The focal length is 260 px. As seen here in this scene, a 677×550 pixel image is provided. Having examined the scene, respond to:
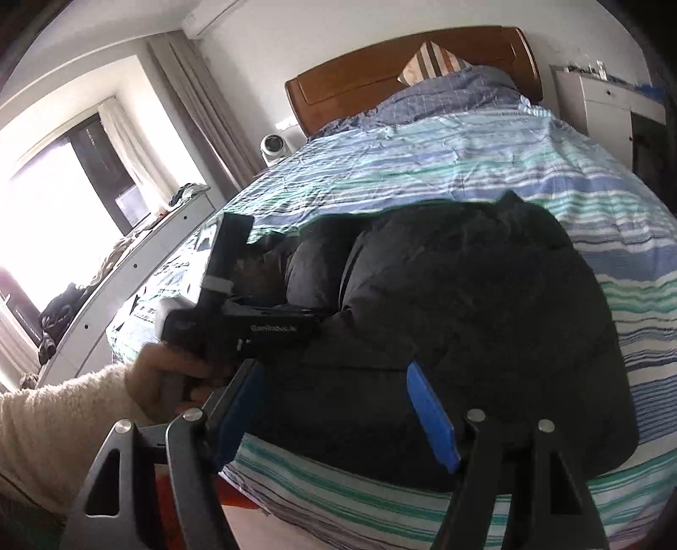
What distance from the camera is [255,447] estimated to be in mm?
188

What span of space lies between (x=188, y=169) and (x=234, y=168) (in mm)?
438

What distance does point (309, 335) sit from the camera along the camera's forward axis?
0.210m

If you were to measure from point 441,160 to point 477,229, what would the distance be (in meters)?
0.483

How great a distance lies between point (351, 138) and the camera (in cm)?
113.8

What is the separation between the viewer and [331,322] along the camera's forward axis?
0.214 metres

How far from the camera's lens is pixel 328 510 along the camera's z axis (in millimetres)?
141

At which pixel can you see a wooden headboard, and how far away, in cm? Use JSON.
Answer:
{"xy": [370, 76], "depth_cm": 124.9}

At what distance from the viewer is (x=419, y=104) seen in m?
1.079

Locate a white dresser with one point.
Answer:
(601,102)

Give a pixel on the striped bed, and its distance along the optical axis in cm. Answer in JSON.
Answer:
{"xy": [466, 169], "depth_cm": 47.1}

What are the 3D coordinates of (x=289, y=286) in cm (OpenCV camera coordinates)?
(-5.5, -0.7, 31.2)

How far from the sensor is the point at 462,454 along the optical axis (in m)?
0.058

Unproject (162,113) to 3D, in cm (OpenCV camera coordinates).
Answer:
(-148.7, -154.6, 145.7)

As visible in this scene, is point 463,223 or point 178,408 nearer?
point 178,408

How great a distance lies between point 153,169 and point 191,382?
9.080 feet

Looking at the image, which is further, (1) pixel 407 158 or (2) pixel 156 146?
(2) pixel 156 146

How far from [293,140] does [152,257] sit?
1.522 metres

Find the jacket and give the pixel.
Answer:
[466, 305]

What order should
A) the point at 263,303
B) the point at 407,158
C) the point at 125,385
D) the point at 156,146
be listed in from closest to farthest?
the point at 125,385 < the point at 263,303 < the point at 407,158 < the point at 156,146

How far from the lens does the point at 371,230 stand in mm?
278
